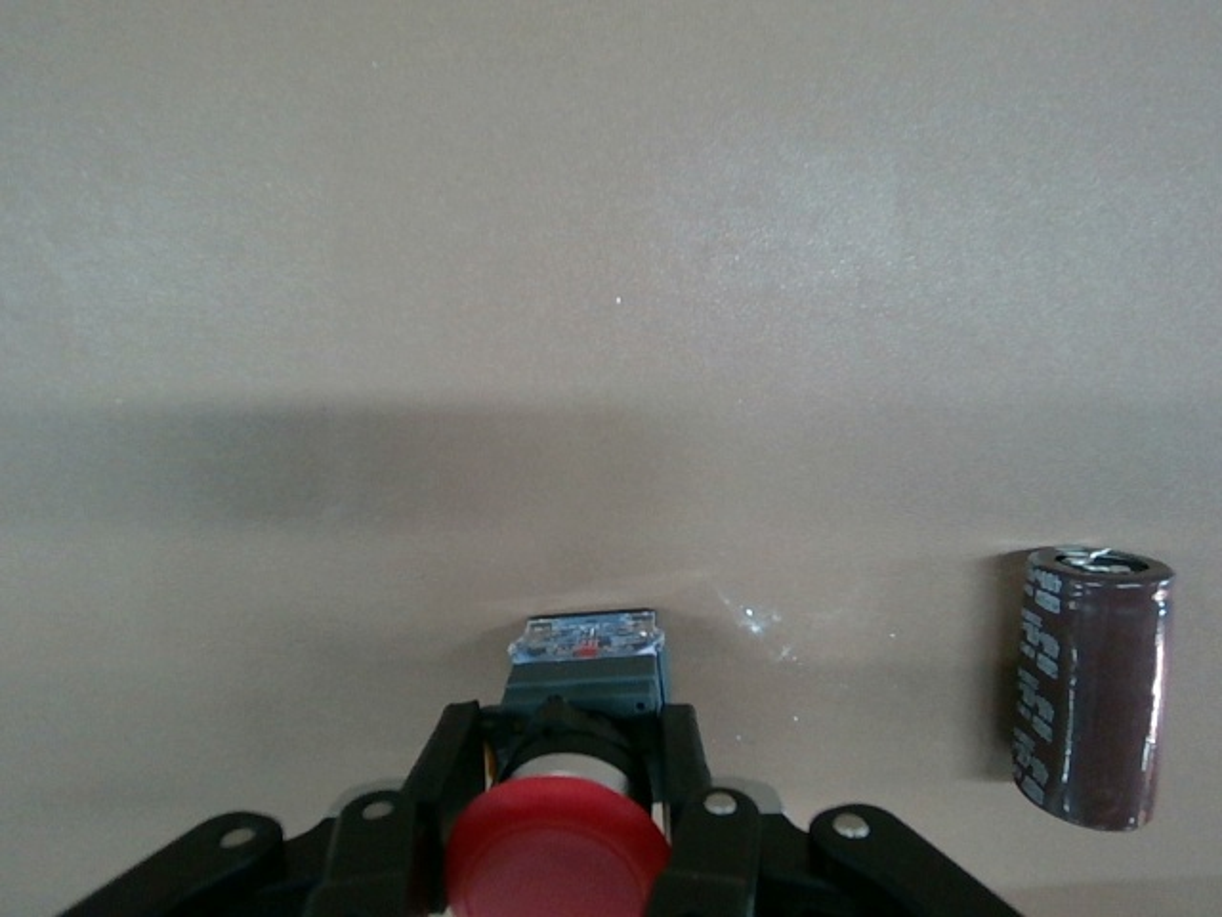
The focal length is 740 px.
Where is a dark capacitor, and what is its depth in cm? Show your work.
Pixel: (1089, 690)
Endpoints: (1077, 824), (1100, 548)
Span in the image = sqrt((1100 - 1077)^2 + (824 - 548)^2) = 277 px
Real span: about 6.5 cm
Distance = focal length * real span / span in the image = 740 * 6.5 / 277 = 17.4 cm
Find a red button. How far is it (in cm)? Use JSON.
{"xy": [556, 845], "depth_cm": 11.1}
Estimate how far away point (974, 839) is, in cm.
19.8
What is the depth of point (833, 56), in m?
0.169
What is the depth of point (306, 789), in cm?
19.4
